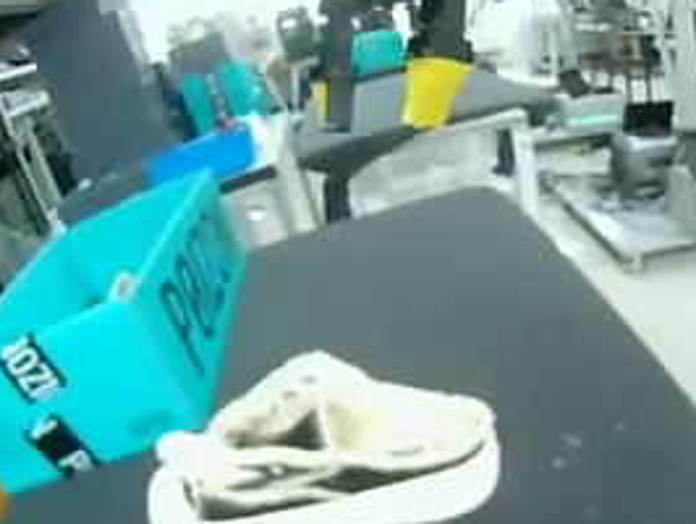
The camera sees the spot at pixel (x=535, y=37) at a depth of 441.8cm.
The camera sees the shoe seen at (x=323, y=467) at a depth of 29.7cm.
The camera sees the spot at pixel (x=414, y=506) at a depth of 33.7cm.
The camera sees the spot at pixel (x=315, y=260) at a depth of 76.3cm.
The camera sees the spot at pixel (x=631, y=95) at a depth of 315.2cm.
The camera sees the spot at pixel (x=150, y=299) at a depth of 47.3cm.
